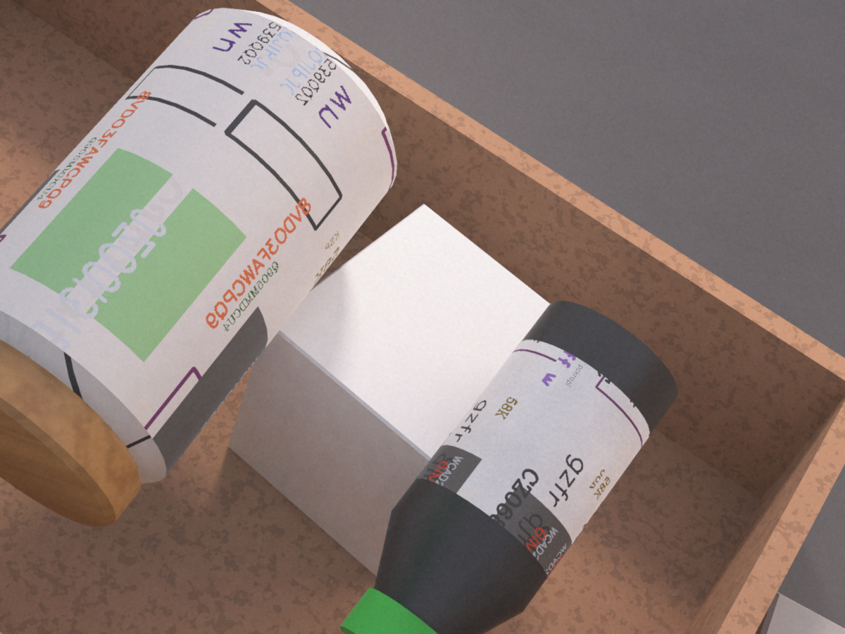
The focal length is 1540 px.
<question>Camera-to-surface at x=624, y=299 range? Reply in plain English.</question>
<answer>The camera depth at the surface at x=624, y=299 is 540 mm.</answer>
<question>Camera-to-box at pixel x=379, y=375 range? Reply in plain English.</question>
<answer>The camera depth at the box at pixel x=379, y=375 is 462 mm.</answer>
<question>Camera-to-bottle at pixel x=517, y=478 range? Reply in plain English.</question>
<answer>The camera depth at the bottle at pixel x=517, y=478 is 414 mm.</answer>
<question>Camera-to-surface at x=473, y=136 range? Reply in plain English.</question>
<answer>The camera depth at the surface at x=473, y=136 is 535 mm.</answer>
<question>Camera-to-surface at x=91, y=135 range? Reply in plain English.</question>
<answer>The camera depth at the surface at x=91, y=135 is 429 mm.</answer>
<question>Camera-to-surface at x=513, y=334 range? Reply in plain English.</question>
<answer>The camera depth at the surface at x=513, y=334 is 487 mm.</answer>
